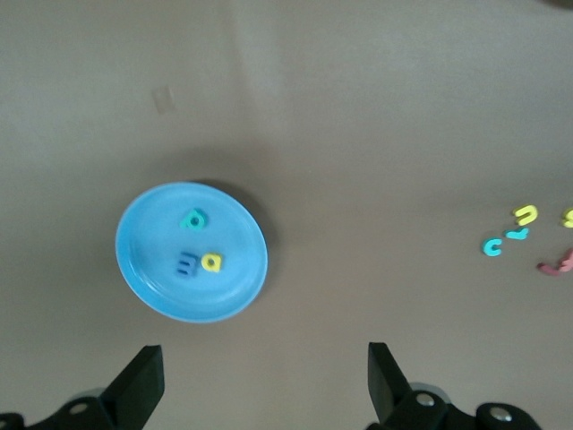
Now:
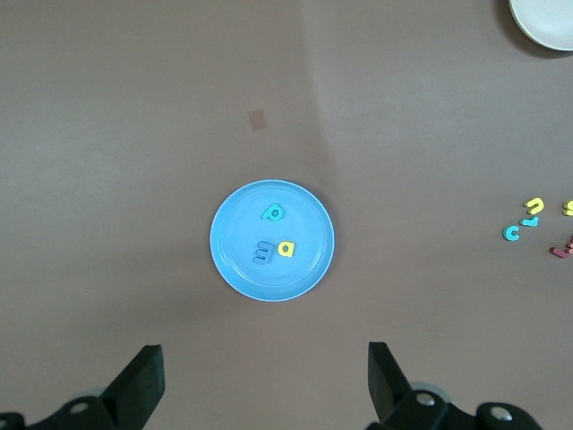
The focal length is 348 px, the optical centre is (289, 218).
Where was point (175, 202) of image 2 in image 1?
[71, 205]
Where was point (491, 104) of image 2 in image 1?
[482, 79]
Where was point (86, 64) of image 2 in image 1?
out of view
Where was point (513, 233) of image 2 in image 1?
[494, 247]
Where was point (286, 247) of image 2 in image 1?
[211, 261]
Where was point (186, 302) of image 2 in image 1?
[102, 316]
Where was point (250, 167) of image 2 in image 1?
[160, 162]
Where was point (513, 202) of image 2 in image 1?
[498, 209]
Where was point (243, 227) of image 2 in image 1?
[157, 236]
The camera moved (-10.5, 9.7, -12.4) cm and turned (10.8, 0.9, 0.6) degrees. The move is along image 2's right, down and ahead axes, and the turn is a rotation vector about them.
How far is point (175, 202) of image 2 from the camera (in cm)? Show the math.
Same point in image 1: (71, 205)
Lens distortion: small
Without the rotation = (71, 205) rotated by (-10.8, -0.9, -0.6) degrees = (61, 274)
Shift in x = 61 - 175 = -114 px
Pixels from centre = 61 - 289 = -228 px
Depth = (focal length × move right - pixels from centre × move ahead) / shift = (348 × (-10.5) - (-228) × (-12.4)) / (-114) = (-3654 - 2827.2) / (-114) = -6481.2 / (-114) = 56.9 cm
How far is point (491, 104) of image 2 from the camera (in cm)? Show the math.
Same point in image 1: (482, 79)
Lens distortion: small
Without the rotation = (482, 79) rotated by (-10.8, -0.9, -0.6) degrees = (464, 150)
Shift in y = 150 - 104 = 46 px
Pixels from centre = 150 - 218 = -68 px
Depth = (focal length × move down - pixels from centre × move ahead) / shift = (348 × 9.7 - (-68) × (-12.4)) / 46 = (3375.6 - 843.2) / 46 = 2532.4 / 46 = 55.1 cm
